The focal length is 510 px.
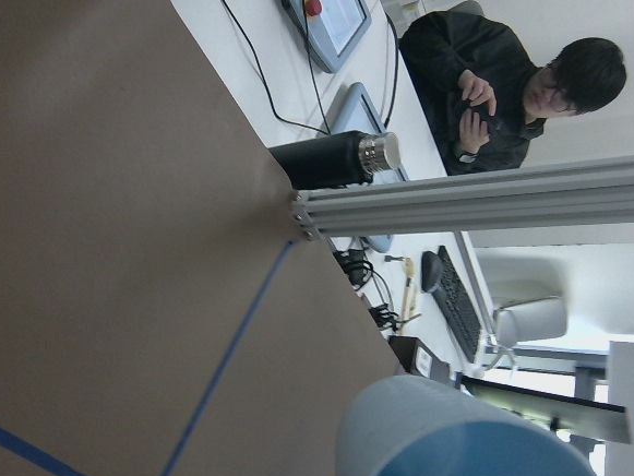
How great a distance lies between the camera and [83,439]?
41.0cm

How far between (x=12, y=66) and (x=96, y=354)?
0.773 ft

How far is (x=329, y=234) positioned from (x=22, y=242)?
0.373 meters

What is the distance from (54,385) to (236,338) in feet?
0.688

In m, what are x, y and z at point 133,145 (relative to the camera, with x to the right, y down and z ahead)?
(-0.168, -0.084, 0.463)

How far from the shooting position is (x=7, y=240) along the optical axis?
36.7 centimetres

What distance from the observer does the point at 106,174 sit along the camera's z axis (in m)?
0.438

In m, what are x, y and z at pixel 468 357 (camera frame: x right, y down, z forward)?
(0.466, 0.368, 1.566)

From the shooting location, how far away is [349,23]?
97.0cm

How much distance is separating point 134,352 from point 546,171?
42.4 cm

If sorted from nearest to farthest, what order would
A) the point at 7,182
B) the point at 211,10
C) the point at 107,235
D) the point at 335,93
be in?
1. the point at 7,182
2. the point at 107,235
3. the point at 211,10
4. the point at 335,93

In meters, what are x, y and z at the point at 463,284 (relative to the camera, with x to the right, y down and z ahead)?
(0.435, 0.139, 1.520)

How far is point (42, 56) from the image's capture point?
396 mm

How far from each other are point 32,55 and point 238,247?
0.272m

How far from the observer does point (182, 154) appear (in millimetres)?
511

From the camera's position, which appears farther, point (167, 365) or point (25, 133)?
point (167, 365)

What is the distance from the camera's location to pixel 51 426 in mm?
388

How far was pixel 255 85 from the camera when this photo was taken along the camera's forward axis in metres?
0.773

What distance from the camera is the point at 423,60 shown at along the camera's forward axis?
1.444m

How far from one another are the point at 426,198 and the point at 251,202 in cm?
19.9

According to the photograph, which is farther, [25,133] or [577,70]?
[577,70]

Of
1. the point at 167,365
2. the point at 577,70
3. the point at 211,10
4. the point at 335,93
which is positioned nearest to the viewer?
the point at 167,365

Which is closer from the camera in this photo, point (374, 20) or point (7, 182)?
point (7, 182)
